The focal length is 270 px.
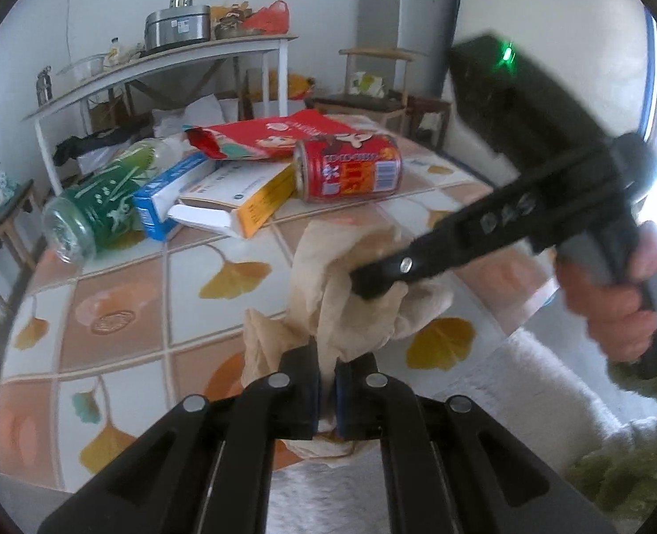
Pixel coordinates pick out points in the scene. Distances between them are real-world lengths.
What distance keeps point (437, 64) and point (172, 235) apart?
2354 millimetres

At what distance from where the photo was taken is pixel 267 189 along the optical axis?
225 millimetres

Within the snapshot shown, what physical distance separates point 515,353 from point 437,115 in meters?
1.704

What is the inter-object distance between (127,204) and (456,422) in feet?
0.991

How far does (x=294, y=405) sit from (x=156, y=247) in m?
0.203

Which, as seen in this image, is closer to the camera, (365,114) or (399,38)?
(365,114)

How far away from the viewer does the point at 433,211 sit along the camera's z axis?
0.261m

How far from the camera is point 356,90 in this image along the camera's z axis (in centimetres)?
190.9

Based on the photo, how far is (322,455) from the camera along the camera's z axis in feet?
0.313

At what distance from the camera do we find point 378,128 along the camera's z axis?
50.4 centimetres

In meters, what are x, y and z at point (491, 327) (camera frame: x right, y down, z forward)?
(0.108, 0.040, 0.155)

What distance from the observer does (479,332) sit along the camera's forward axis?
152 mm

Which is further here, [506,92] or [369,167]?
[369,167]

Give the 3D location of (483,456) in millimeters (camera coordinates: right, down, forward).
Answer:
(36, 45, 45)

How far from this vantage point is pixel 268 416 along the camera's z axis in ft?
0.208

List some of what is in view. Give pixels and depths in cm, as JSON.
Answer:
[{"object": "tablecloth", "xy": [221, 246], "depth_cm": 20.7}]

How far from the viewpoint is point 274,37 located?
0.716 m

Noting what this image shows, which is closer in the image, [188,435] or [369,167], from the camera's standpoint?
[188,435]
